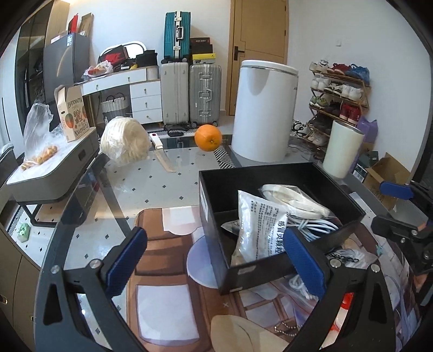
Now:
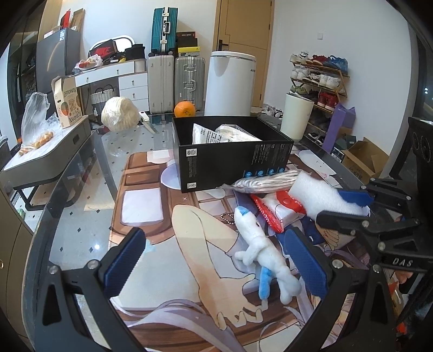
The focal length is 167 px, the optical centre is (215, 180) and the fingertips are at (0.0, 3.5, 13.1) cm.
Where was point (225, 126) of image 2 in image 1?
[279, 187]
